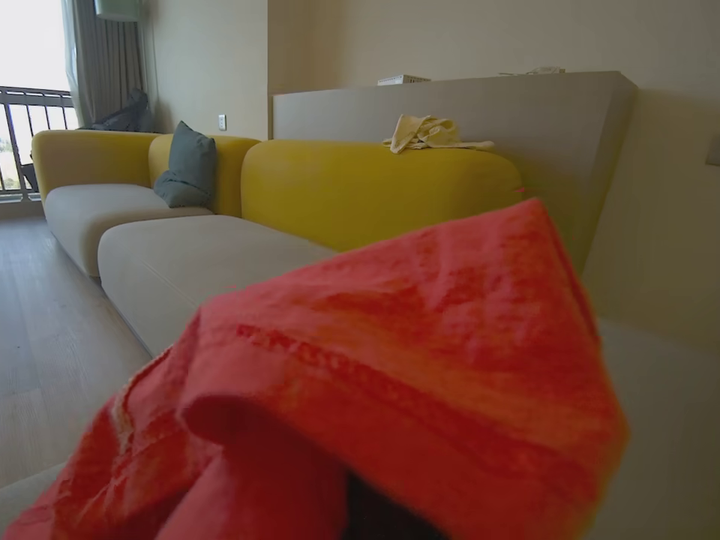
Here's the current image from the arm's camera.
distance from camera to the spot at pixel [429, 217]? ~943 millimetres
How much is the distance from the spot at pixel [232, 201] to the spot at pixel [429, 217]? ~996 millimetres
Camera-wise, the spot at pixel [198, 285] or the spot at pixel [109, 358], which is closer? the spot at pixel [198, 285]
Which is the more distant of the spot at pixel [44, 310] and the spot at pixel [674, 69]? the spot at pixel [44, 310]
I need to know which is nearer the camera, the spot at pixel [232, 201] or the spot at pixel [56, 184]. the spot at pixel [232, 201]
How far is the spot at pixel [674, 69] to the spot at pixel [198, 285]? ~1298 millimetres
